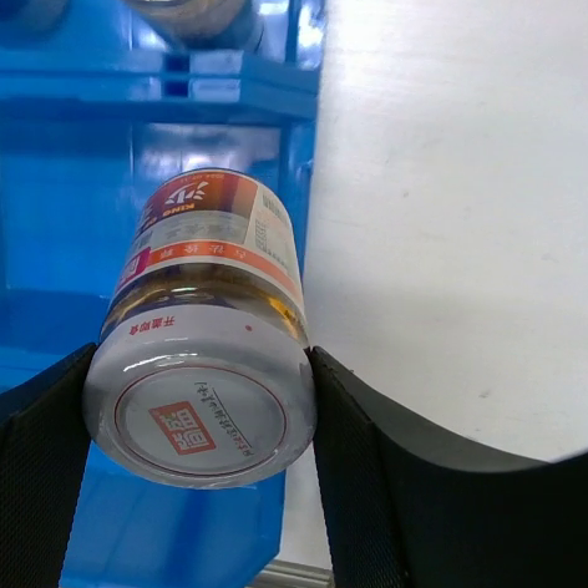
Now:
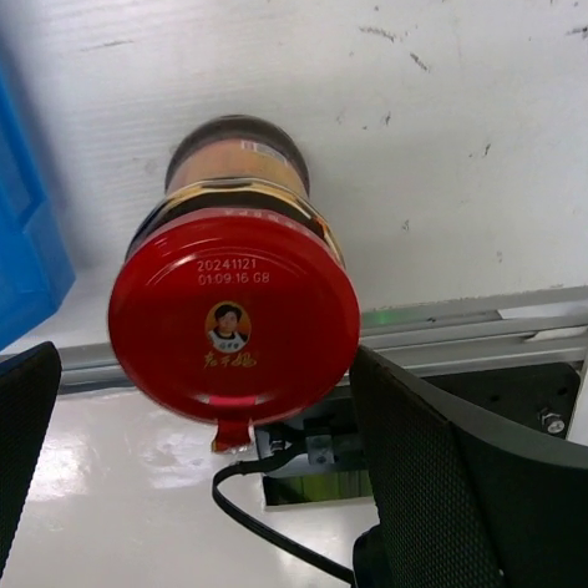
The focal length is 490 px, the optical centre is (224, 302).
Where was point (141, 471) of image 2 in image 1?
out of view
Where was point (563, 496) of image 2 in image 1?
on the gripper
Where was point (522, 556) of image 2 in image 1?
on the gripper
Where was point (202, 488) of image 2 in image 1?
out of view
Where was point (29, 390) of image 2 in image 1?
on the gripper
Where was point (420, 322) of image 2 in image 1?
out of view
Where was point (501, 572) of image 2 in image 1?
on the gripper
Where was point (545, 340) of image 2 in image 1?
out of view
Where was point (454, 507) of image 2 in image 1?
on the gripper
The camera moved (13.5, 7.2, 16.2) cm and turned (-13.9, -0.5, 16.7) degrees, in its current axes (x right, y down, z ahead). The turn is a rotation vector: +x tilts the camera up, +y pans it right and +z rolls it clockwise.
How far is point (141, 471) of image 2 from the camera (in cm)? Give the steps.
Same point in image 1: out of view, so can't triangulate
Estimated depth: about 34.7 cm
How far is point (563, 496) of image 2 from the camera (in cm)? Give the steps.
Same point in image 1: it moves with the camera, so can't triangulate
Estimated depth: about 5.5 cm
